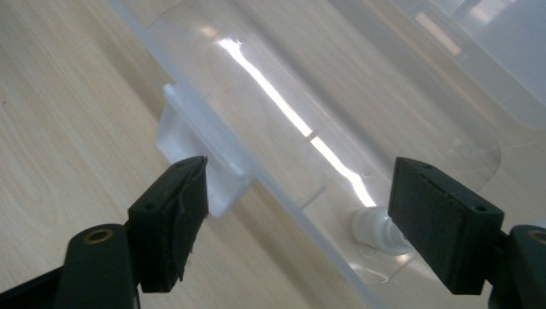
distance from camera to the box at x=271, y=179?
approx. 0.233 m

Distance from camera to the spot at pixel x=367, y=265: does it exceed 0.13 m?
yes

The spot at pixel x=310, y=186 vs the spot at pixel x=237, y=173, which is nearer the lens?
the spot at pixel x=237, y=173

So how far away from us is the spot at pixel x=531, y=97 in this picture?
approx. 0.251 m

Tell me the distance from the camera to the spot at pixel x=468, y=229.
approx. 0.067 m

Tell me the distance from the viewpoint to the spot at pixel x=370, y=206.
approx. 0.229 m

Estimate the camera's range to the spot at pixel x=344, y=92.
approx. 0.249 m

